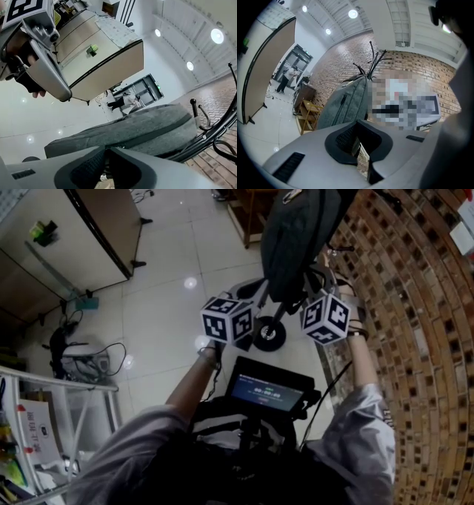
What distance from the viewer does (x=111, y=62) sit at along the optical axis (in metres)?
1.285

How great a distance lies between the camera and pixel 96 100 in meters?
2.550

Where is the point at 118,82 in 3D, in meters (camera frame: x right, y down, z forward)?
(0.001, -0.283, 1.906)

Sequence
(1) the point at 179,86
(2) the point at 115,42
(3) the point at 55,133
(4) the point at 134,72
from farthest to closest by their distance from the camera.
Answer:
(1) the point at 179,86
(4) the point at 134,72
(2) the point at 115,42
(3) the point at 55,133

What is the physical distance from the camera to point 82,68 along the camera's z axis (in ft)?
4.202

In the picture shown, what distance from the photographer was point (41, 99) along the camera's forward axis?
90.2 cm

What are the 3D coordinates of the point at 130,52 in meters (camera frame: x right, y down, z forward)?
(0.202, -0.677, 1.261)

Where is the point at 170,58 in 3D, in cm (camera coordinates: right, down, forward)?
(288.7, -205.7, 403.8)

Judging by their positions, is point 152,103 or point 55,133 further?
point 152,103

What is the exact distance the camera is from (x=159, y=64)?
13.630 ft

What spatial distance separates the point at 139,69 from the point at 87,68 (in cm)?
111.5

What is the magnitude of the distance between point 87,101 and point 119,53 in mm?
1429

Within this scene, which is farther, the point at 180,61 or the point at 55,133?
the point at 180,61

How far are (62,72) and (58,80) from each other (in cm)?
173.4

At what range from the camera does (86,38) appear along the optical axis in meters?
1.420

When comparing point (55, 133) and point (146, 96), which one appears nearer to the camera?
point (55, 133)

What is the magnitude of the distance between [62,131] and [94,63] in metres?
1.168

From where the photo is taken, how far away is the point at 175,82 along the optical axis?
3.855 m

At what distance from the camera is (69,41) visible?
156.4cm

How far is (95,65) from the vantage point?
48.22 inches

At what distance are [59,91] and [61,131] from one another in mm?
1240

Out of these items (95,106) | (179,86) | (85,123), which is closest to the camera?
(85,123)

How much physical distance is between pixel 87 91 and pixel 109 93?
2.290m
